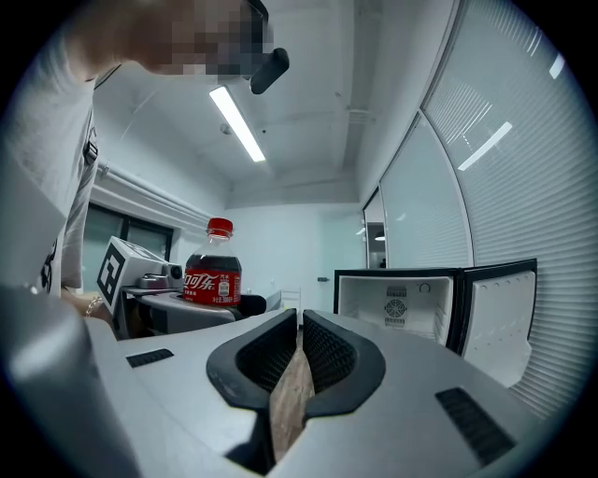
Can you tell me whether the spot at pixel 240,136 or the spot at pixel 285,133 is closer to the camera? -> the spot at pixel 240,136
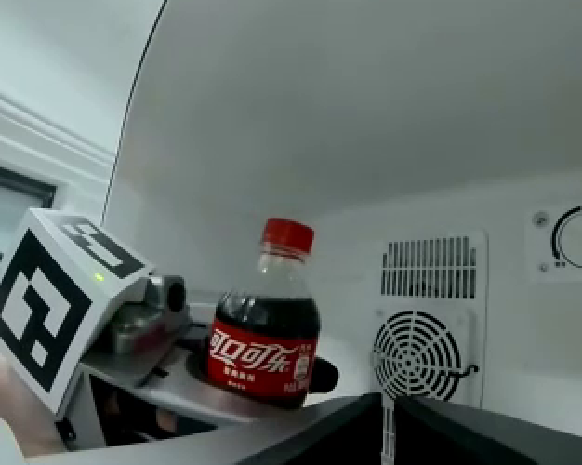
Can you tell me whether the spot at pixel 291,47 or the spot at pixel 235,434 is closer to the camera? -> the spot at pixel 235,434
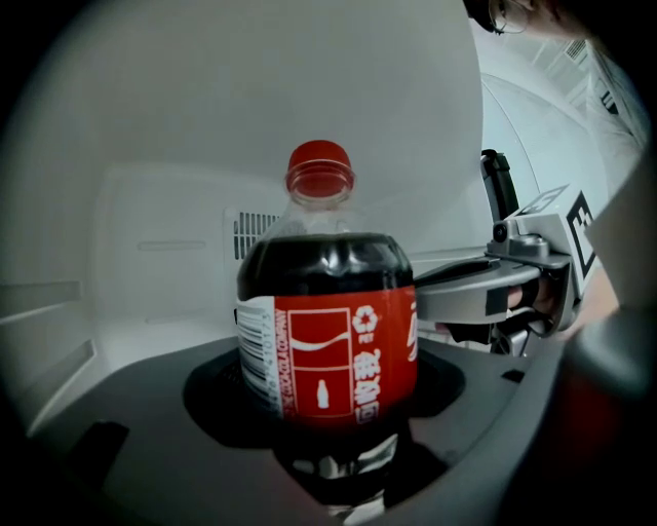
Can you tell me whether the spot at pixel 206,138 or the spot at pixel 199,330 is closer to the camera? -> the spot at pixel 206,138
